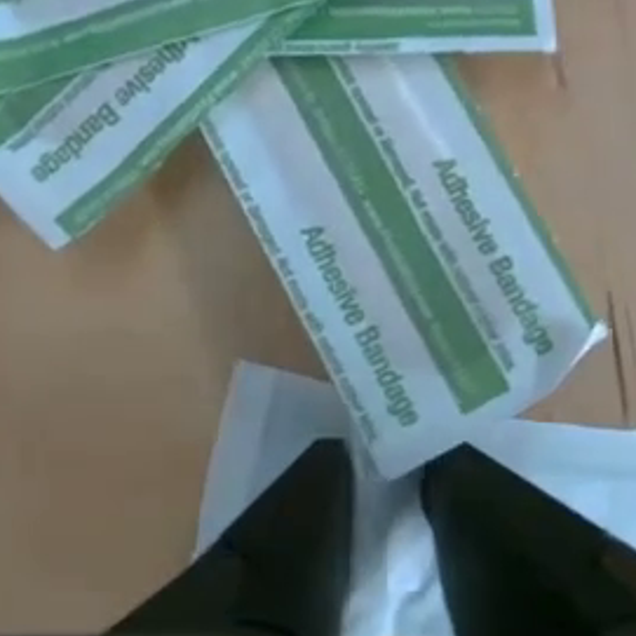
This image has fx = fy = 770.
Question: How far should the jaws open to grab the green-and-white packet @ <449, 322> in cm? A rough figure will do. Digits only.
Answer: 3

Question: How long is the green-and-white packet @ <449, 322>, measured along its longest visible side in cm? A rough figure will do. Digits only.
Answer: 5

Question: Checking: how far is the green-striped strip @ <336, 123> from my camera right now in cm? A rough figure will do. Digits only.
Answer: 9

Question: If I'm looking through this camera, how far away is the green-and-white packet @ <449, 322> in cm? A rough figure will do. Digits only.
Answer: 9

